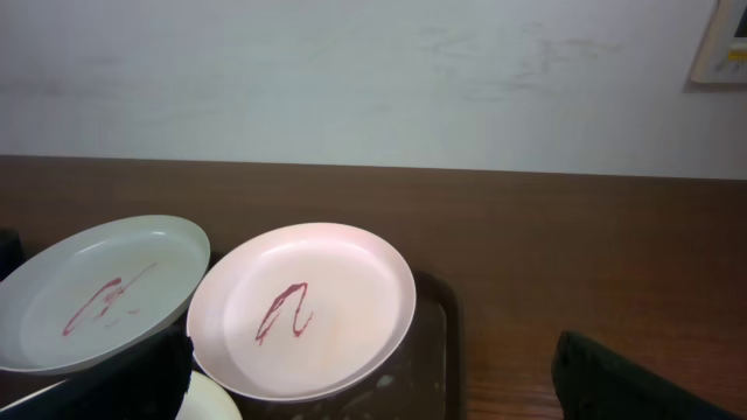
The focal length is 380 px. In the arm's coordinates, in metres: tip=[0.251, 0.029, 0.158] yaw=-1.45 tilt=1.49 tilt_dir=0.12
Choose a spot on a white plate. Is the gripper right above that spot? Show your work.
White plate: at (288, 354)
Spot straight below the gripper: below the image
Offset right in the image ≈ -0.069 m
Offset up in the image ≈ 0.135 m
Image right, in the arm's axes = (cos(yaw), sin(yaw)) = (cos(-1.45), sin(-1.45)) = (0.121, -0.993)
Image up, in the arm's axes = (-sin(yaw), cos(yaw)) = (0.993, 0.121)
Move = offset right × image right + offset up × image up = -0.069 × (0.121, -0.993) + 0.135 × (0.993, 0.121) = (0.126, 0.085) m
Target = tip + move = (0.251, 0.029) + (0.126, 0.085) = (0.377, 0.114) m
Length of the move = √(0.126² + 0.085²) = 0.152 m
Lined up (within 0.02 m)? 0.152 ≥ 0.02, so no
